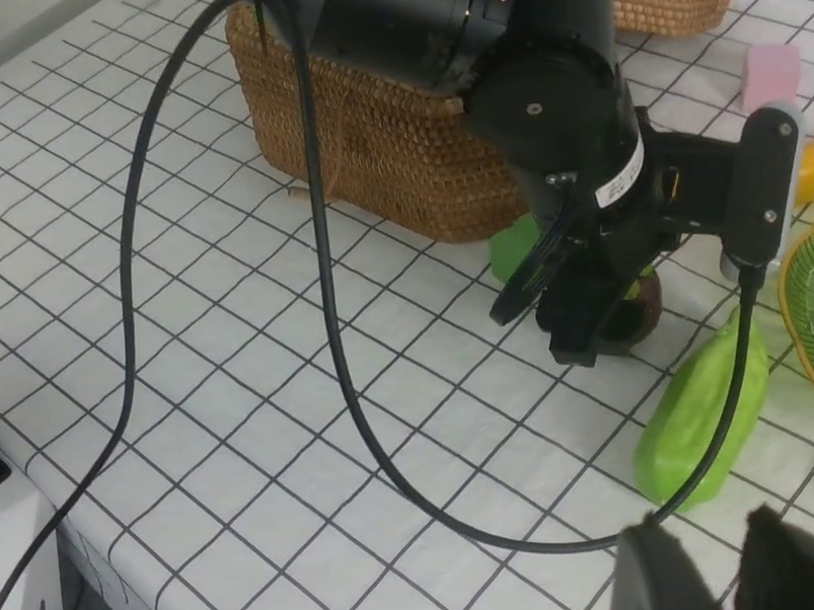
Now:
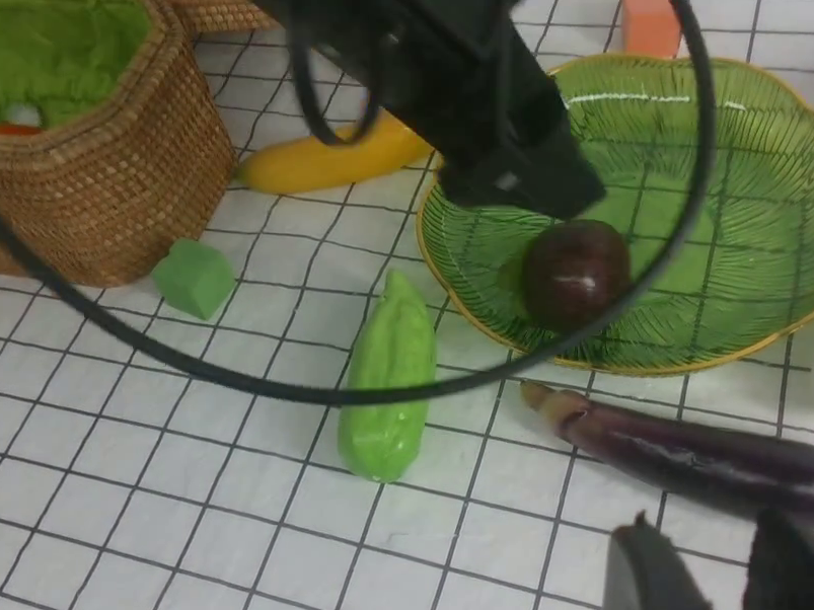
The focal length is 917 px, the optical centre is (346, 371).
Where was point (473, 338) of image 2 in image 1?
[805, 401]
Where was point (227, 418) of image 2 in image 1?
[521, 396]
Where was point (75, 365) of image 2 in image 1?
[390, 302]
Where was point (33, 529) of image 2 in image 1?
[317, 435]
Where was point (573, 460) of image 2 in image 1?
out of view
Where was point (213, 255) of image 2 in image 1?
hidden
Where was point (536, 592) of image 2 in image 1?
out of view
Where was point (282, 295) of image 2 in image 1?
hidden
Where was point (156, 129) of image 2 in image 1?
hidden
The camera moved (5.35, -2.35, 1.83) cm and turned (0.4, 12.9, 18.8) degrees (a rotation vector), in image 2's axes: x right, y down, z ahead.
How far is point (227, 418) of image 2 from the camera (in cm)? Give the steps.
In image 1: (521, 396)
Lens distortion: small
Corrected for the turn = (521, 396) rotated by (-0.4, -12.9, -18.8) degrees = (316, 378)
Disparity in x = 316 − 227 = 89 px
Pixels from centre = 316 − 346 = -30 px
Depth = (focal length × move right − pixels from centre × move ahead) ÷ disparity = (917 × 5.35 − (-30) × 1.83) ÷ 89 = (4905.95 − (-54.9)) ÷ 89 = 4960.85 ÷ 89 = 55.7 cm
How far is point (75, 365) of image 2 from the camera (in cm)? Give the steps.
In image 1: (390, 302)
Lens distortion: small
Corrected for the turn = (390, 302) rotated by (-0.4, -12.9, -18.8) degrees = (161, 331)
Disparity in x = 161 − 75 = 86 px
Pixels from centre = 161 − 346 = -185 px
Depth = (focal length × move right − pixels from centre × move ahead) ÷ disparity = (917 × 5.35 − (-185) × 1.83) ÷ 86 = (4905.95 − (-338.55)) ÷ 86 = 5244.5 ÷ 86 = 61.0 cm
